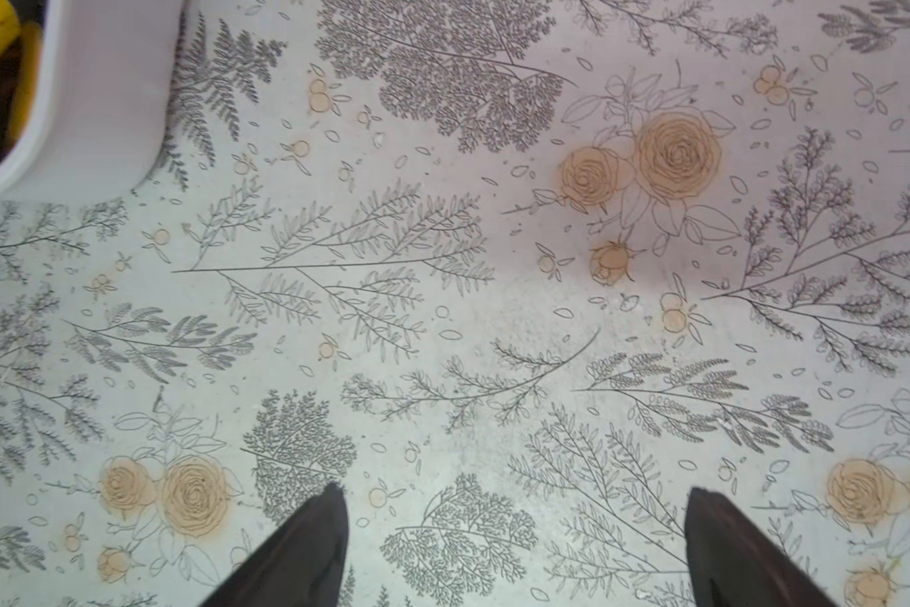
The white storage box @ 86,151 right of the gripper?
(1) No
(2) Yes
(1) No
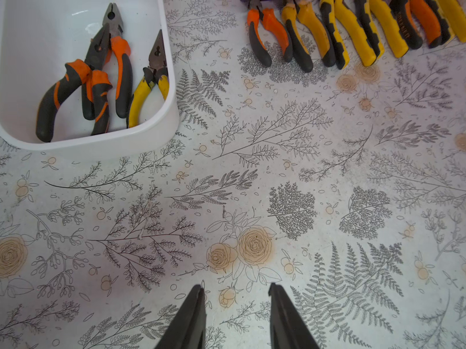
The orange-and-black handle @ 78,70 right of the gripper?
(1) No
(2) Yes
(1) No
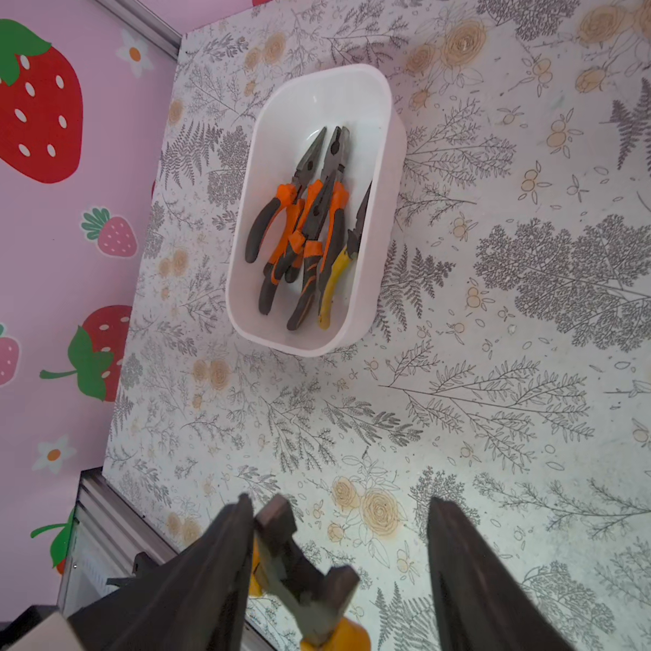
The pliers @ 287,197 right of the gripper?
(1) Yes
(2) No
(2) No
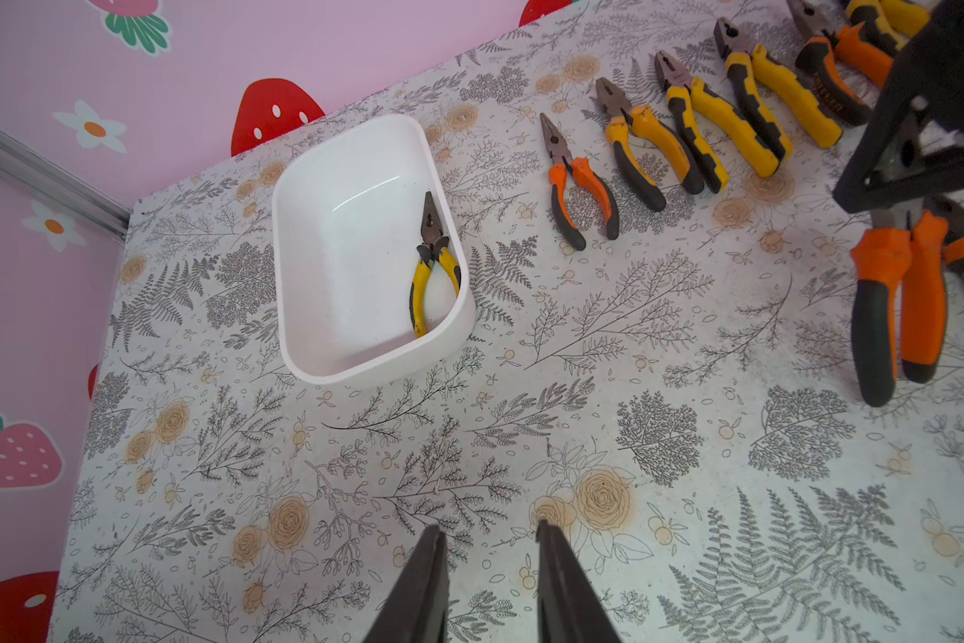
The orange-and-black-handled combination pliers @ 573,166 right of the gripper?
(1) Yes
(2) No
(1) Yes
